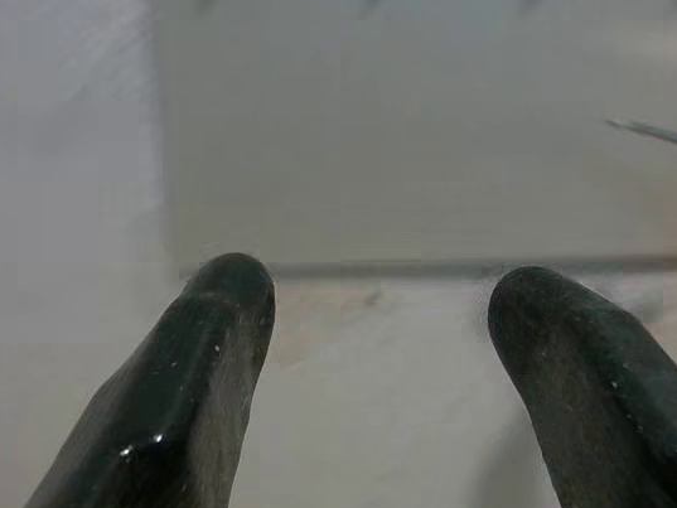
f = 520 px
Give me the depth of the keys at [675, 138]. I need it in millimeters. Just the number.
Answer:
233
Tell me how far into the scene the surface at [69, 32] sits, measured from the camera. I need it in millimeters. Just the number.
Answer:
204
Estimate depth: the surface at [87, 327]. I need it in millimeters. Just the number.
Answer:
250
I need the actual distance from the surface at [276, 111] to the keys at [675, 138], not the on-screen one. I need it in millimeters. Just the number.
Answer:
184
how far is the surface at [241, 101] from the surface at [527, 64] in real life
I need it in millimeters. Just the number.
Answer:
125
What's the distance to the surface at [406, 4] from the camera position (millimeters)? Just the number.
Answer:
207
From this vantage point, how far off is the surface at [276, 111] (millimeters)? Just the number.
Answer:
219
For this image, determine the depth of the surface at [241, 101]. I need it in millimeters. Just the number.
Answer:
217
